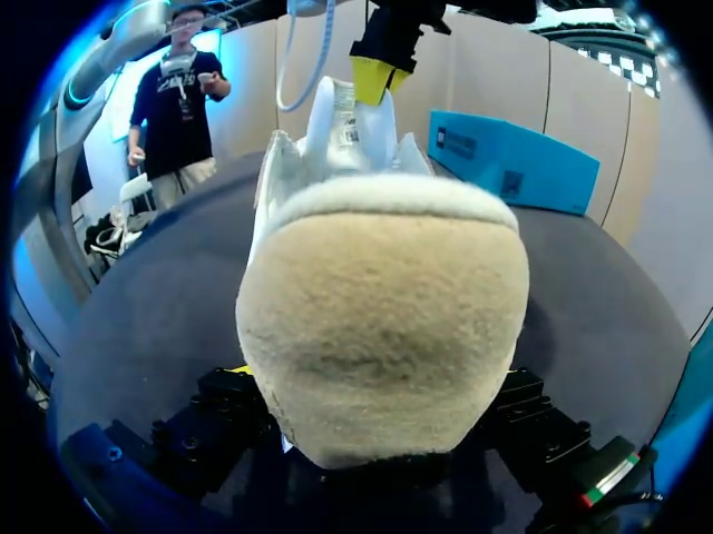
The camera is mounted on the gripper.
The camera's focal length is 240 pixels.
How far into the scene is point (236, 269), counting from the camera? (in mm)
~200 millimeters.

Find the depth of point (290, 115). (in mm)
~1440 millimeters.

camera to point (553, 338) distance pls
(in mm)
~141 millimeters.

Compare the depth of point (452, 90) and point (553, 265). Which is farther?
Point (452, 90).

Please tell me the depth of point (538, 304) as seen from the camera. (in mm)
~170 millimeters.

